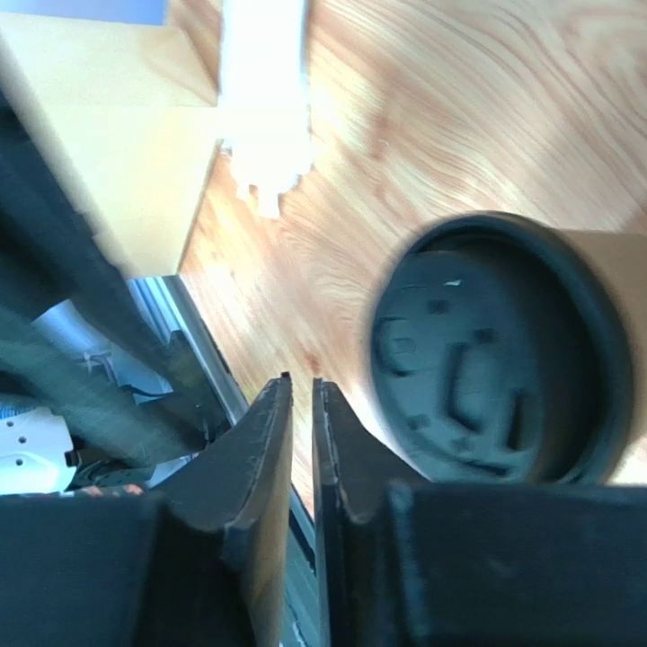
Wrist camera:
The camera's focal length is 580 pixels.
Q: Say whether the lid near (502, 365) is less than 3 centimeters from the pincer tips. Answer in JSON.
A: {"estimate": false}
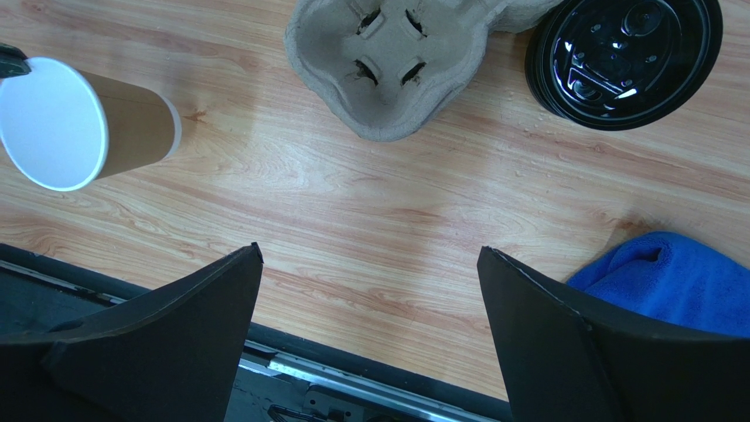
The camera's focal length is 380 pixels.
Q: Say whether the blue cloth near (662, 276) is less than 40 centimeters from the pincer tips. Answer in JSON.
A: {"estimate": true}
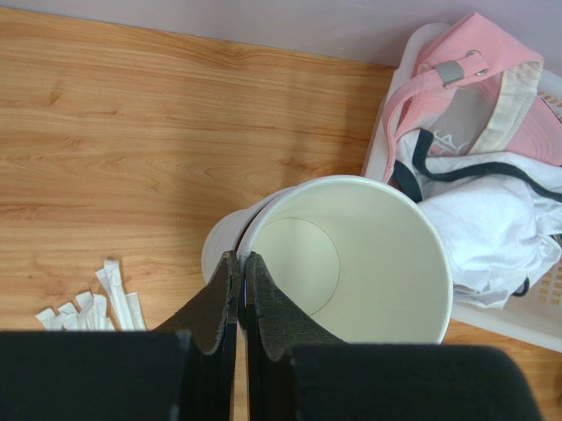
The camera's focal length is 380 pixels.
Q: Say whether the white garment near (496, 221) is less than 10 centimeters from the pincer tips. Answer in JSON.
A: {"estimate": false}
